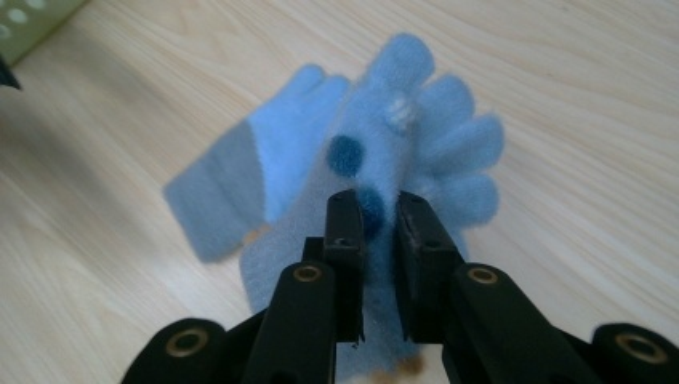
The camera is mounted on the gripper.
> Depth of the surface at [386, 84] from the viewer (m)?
About 0.095 m from the camera.
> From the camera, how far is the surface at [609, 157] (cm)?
Estimated at 19.5 cm.
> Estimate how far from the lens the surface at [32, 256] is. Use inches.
8.5 in from the camera.
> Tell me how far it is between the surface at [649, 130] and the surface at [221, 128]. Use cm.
My estimate is 25.3 cm.
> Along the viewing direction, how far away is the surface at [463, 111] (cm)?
I'd estimate 10.2 cm.
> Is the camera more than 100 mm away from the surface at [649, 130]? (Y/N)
Y.
